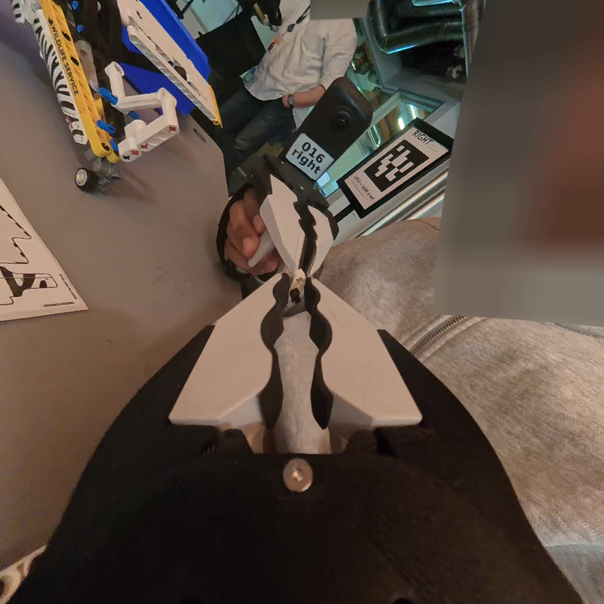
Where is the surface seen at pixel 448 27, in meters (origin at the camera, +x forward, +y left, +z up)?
(2.433, -1.406, 2.638)

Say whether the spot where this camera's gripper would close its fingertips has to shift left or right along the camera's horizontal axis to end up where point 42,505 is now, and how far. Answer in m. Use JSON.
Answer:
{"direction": "left", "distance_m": 0.088}

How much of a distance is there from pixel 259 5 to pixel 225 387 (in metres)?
1.86

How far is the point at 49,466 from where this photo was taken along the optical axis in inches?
3.65

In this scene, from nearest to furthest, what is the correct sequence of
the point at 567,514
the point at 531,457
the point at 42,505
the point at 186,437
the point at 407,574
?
the point at 407,574 → the point at 186,437 → the point at 42,505 → the point at 567,514 → the point at 531,457

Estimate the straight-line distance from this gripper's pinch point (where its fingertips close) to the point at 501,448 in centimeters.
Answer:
16.3

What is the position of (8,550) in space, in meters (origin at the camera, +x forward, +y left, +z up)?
(0.076, 0.088, -0.075)

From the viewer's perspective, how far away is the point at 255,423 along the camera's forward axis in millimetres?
69

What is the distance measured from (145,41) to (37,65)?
0.10m

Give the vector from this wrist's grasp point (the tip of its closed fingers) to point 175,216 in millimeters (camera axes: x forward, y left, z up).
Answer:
(111, 131, 74)

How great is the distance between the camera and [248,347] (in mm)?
85

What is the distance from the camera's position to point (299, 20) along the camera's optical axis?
1544 millimetres

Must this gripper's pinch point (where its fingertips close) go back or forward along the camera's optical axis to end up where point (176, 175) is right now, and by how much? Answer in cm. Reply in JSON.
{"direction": "forward", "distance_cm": 17.1}

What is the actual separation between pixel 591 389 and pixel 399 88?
173.70 inches

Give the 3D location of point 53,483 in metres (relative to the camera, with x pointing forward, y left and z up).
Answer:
(0.091, 0.089, -0.065)

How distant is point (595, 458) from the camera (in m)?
0.13

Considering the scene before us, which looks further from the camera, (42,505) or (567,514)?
(567,514)

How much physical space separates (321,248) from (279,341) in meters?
0.12

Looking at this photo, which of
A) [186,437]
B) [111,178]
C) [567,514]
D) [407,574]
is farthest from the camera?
[111,178]

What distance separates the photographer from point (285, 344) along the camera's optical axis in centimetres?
25.2

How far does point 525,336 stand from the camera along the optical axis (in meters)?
0.19

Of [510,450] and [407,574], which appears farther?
[510,450]

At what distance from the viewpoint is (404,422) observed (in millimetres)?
64

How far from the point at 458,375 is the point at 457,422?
161 mm

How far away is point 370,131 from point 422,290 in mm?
5066

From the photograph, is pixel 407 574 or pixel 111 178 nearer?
pixel 407 574

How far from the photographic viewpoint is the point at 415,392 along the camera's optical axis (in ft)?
0.23
